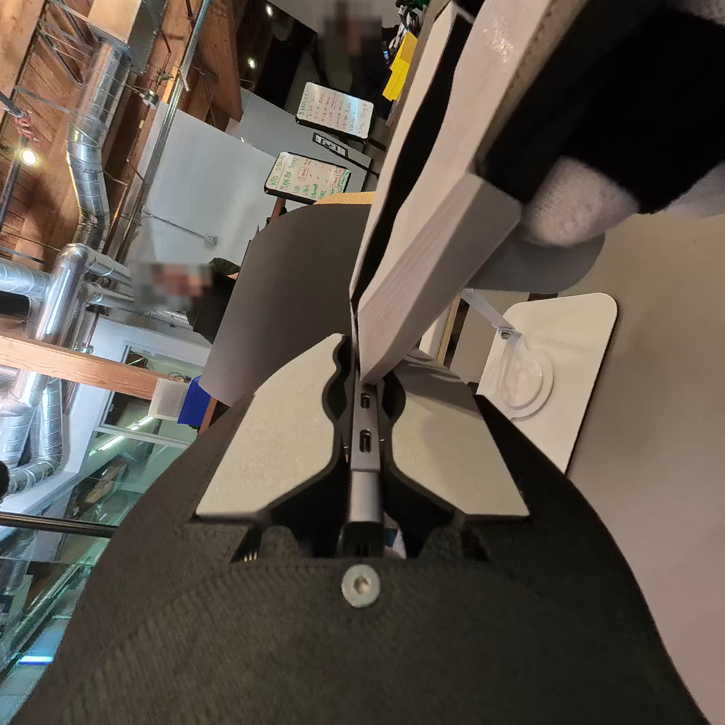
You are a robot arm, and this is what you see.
[request] Camera-wise, the point at (174, 402) or the point at (28, 306), which is closer?
[reply] The point at (174, 402).
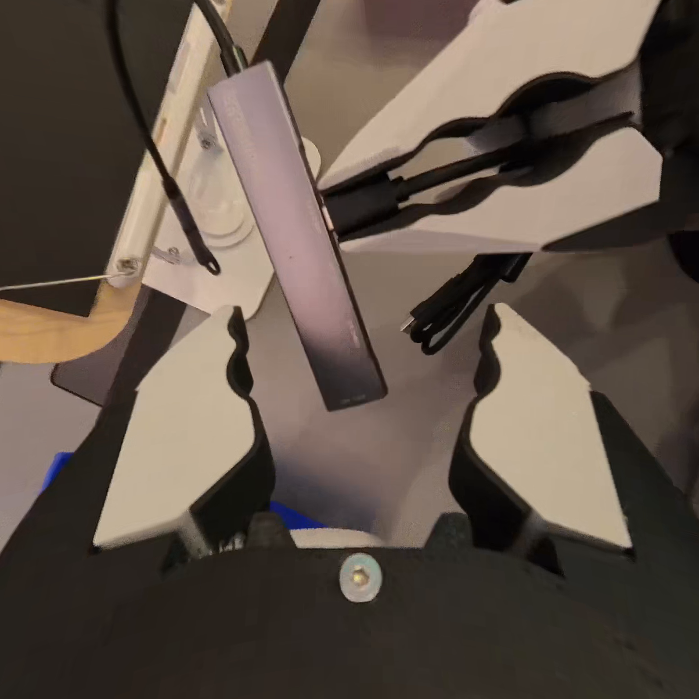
[request] Camera-wise, the point at (206, 176) or the point at (681, 199), which is closer?
[reply] The point at (681, 199).
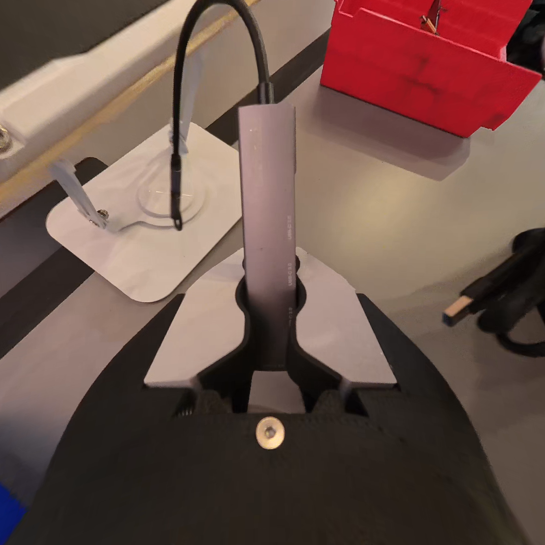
[request] Camera-wise, the point at (452, 263) or the point at (447, 419), which is closer?
[reply] The point at (447, 419).
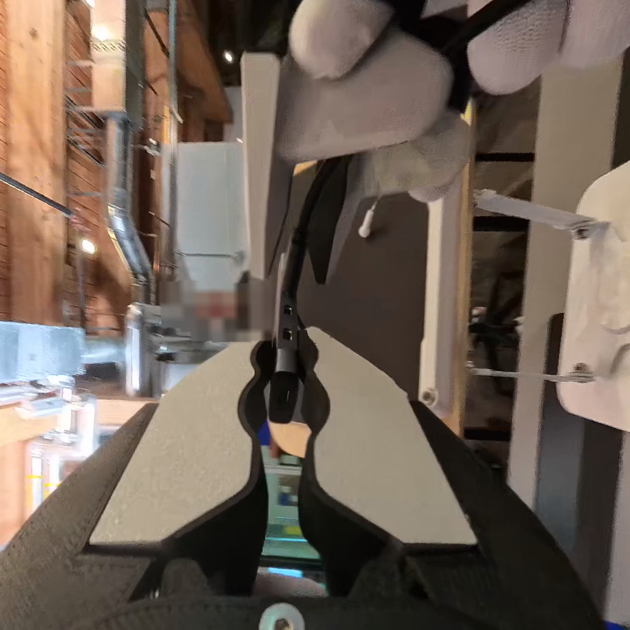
[request] Camera-wise, the point at (513, 381) or the point at (308, 22), which is closer?
[reply] The point at (308, 22).
